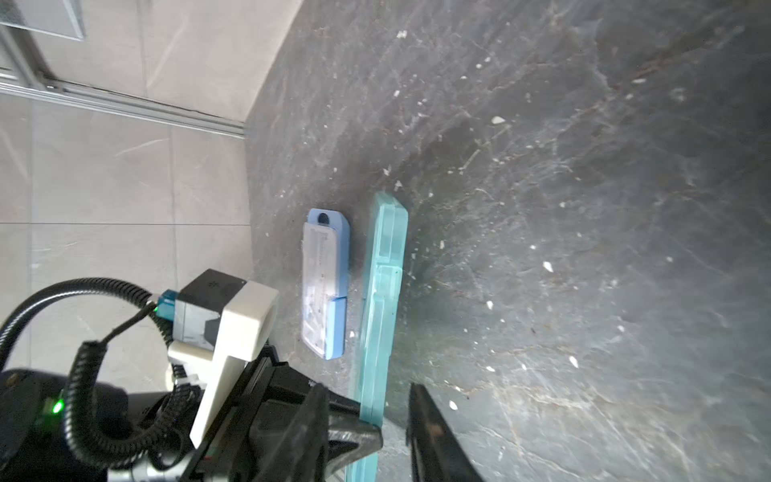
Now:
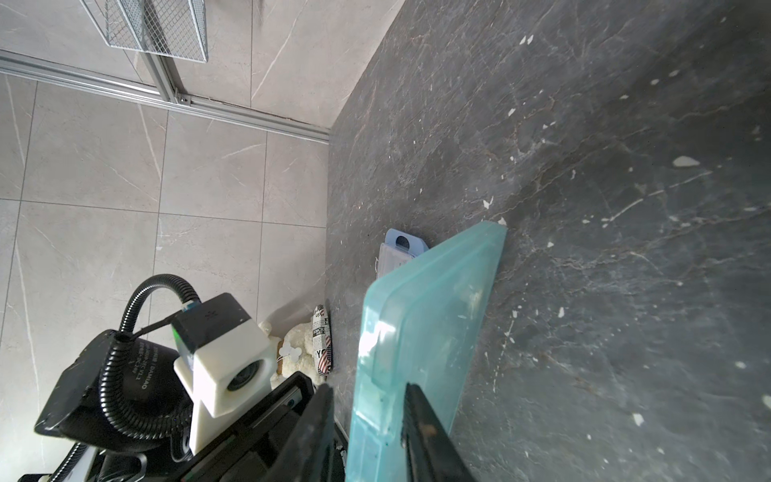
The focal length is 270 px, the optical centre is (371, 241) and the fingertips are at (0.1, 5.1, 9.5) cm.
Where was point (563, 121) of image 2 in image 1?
[430, 98]
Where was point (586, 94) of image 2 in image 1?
[442, 77]
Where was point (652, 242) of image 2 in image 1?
[486, 178]
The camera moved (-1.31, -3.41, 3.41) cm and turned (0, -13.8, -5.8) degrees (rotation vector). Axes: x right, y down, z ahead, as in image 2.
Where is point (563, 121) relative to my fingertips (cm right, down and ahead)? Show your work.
Match in image 1: (430, 98)
Lens distortion: small
Without the rotation = (430, 98) rotated by (0, 13.8, 5.8) degrees = (520, 95)
Shift in x = 520 − 563 = -43 px
Pixels from centre = 520 − 371 = 149 px
Depth = (focal length × move right − pixels from centre × move ahead) ÷ shift = (270 × (-1.31) − 149 × 3.41) ÷ (-43) = (-353.7 − 508.09) ÷ (-43) = -861.79 ÷ (-43) = 20.0 cm
Right of the camera ≈ 14.3 cm
Down from the camera ≈ -8.3 cm
From the fingertips = (right, down, depth) − fingertips = (14.3, -8.3, 20.0) − (0.1, 5.1, 9.5) = (14.2, -13.4, 10.5) cm
If I closed now, would that point be between the fingertips? no
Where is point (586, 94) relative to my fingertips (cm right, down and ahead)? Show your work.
Match in image 1: (442, 77)
Lens distortion: small
Without the rotation = (442, 77) rotated by (0, 13.8, 5.8) degrees = (537, 71)
Shift in x = 537 − 586 = -49 px
Pixels from centre = 537 − 371 = 166 px
Depth = (focal length × move right − pixels from centre × move ahead) ÷ shift = (270 × (-1.31) − 166 × 3.41) ÷ (-49) = (-353.7 − 566.06) ÷ (-49) = -919.76 ÷ (-49) = 18.8 cm
Right of the camera ≈ 15.0 cm
Down from the camera ≈ -9.5 cm
From the fingertips = (right, down, depth) − fingertips = (15.0, -9.5, 18.8) − (0.1, 5.1, 9.5) = (14.9, -14.6, 9.3) cm
If I closed now, would that point be between the fingertips? no
